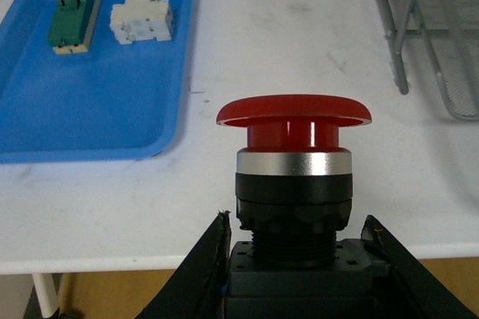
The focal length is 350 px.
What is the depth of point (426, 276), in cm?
7.4
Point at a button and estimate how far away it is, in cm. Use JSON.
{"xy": [293, 180], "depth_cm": 7.6}
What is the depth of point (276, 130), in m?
0.080
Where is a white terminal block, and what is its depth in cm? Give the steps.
Position in the image: (142, 17)
Endpoints: (110, 19), (172, 15)
Apparent size = √((172 - 110)² + (19 - 15)²) = 62 px
Real size ≈ 8.5 cm
Distance = focal length · real size / apparent size = 350 · 8.5 / 62 = 48.0 cm
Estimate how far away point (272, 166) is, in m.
0.078
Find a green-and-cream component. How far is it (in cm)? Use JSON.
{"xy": [70, 9], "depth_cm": 51.2}
